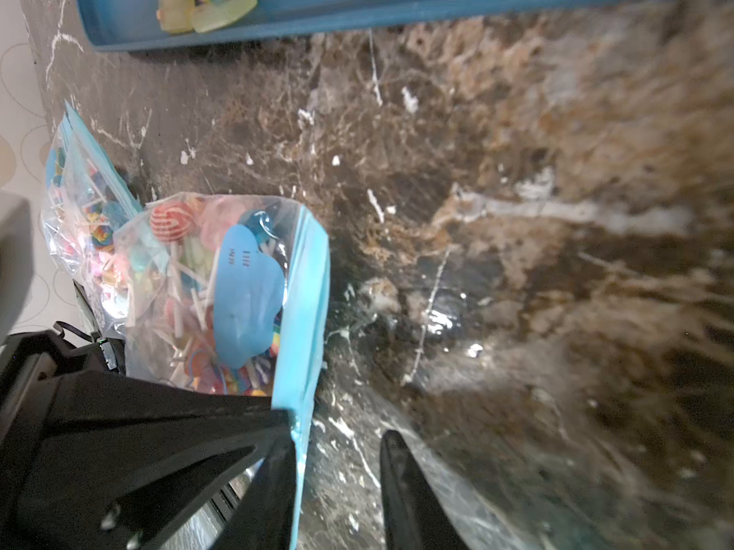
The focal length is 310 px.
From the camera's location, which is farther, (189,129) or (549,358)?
(189,129)

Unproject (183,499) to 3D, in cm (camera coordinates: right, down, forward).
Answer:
(-7.3, 8.3, 11.6)

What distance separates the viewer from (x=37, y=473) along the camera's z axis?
0.263 ft

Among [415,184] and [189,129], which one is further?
[189,129]

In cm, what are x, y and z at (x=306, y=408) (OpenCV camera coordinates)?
(-2.6, 5.1, 12.6)

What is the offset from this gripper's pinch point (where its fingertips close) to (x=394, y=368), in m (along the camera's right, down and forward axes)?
(0.018, -0.021, 0.009)

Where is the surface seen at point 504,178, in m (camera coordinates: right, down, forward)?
(0.031, -0.020, 0.073)

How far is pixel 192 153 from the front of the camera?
159mm

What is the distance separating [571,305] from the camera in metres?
0.07

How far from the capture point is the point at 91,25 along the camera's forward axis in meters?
0.19

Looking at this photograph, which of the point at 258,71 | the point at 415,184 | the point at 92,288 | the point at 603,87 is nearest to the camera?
the point at 603,87

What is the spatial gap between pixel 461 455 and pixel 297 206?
9.3 centimetres

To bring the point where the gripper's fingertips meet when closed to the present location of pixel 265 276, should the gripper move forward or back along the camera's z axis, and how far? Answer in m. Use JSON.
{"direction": "forward", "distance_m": 0.020}

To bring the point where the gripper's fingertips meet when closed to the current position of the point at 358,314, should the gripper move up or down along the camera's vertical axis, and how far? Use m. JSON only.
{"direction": "up", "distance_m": 0.037}

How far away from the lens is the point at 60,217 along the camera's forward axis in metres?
0.31

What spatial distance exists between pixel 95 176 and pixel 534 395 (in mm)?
336

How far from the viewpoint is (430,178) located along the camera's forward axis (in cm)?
8.3

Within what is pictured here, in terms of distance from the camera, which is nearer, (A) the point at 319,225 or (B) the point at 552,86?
(B) the point at 552,86

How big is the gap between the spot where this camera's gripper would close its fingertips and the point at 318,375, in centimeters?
3.1

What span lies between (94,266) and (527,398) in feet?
1.10

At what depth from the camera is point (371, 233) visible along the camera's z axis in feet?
0.32

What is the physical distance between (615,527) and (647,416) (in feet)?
0.09

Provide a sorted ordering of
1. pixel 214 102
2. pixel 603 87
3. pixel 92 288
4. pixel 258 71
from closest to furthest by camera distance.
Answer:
pixel 603 87 < pixel 258 71 < pixel 214 102 < pixel 92 288

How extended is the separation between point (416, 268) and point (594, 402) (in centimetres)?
4.8

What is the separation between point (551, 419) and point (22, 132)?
2.474ft

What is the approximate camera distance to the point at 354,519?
0.444 feet

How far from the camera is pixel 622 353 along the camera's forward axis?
6.7cm
